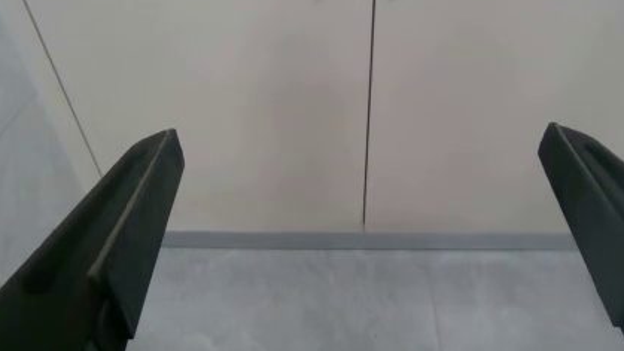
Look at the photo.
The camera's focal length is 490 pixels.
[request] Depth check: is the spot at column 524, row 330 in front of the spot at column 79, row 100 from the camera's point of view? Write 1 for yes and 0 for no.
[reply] 0
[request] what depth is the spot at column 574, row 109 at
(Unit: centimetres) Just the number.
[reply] 65
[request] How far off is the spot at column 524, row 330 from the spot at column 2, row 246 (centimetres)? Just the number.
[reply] 79
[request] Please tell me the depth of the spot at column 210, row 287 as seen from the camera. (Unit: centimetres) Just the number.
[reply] 90
